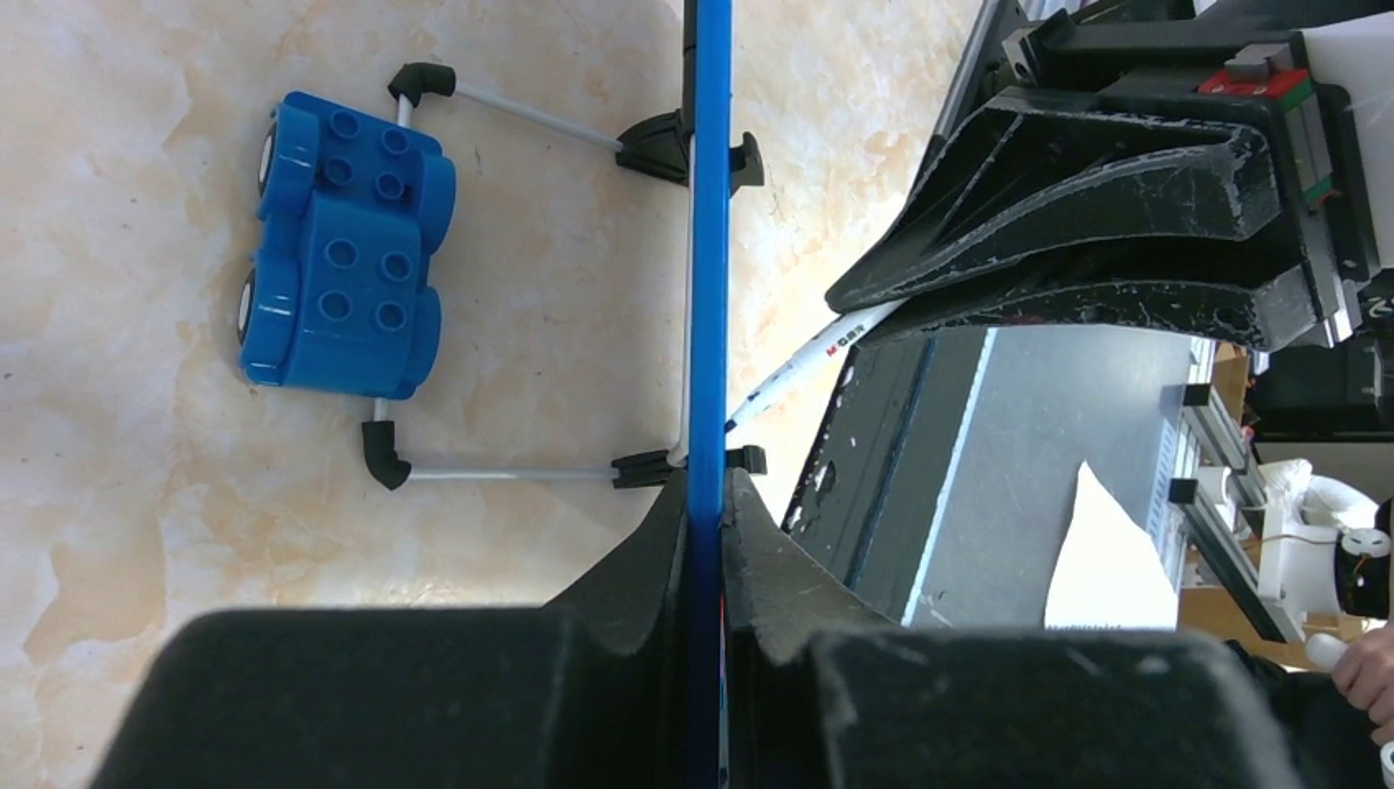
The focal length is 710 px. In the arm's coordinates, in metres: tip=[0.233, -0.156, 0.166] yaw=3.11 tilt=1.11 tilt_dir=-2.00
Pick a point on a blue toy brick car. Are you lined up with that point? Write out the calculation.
Blue toy brick car: at (341, 303)
Spot straight below the gripper: (460, 480)
Error right in the picture ≈ -0.052 m
Error up in the picture ≈ 0.054 m
Picture right, in the arm's axes = (cos(yaw), sin(yaw)) = (cos(3.11), sin(3.11)) = (-1.000, 0.032)
Picture up, in the arm's axes = (-sin(yaw), cos(yaw)) = (-0.032, -1.000)
Move = error right × picture right + error up × picture up = -0.052 × (-1.000, 0.032) + 0.054 × (-0.032, -1.000) = (0.050, -0.056) m
New position = tip + move = (0.233, -0.156) + (0.050, -0.056) = (0.283, -0.212) m
Length of the move = √(0.050² + (-0.056)²) = 0.075 m
Lined up (within 0.02 m)? 0.075 ≥ 0.02, so no
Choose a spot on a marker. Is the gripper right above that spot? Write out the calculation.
Marker: at (829, 344)
Spot straight below the gripper: (460, 480)
Error right in the picture ≈ 0.083 m
Error up in the picture ≈ 0.046 m
Picture right, in the arm's axes = (cos(yaw), sin(yaw)) = (cos(3.11), sin(3.11)) = (-1.000, 0.032)
Picture up, in the arm's axes = (-sin(yaw), cos(yaw)) = (-0.032, -1.000)
Move = error right × picture right + error up × picture up = 0.083 × (-1.000, 0.032) + 0.046 × (-0.032, -1.000) = (-0.084, -0.043) m
New position = tip + move = (0.233, -0.156) + (-0.084, -0.043) = (0.149, -0.199) m
Length of the move = √((-0.084)² + (-0.043)²) = 0.094 m
Lined up (within 0.02 m)? 0.094 ≥ 0.02, so no
